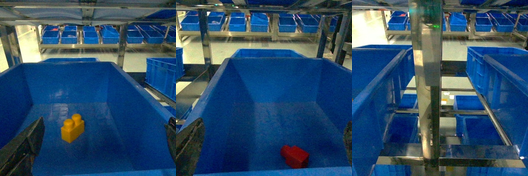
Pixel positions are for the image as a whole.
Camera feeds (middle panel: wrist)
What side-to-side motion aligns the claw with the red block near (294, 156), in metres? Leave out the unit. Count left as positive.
-0.064
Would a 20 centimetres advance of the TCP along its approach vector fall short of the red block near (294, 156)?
No
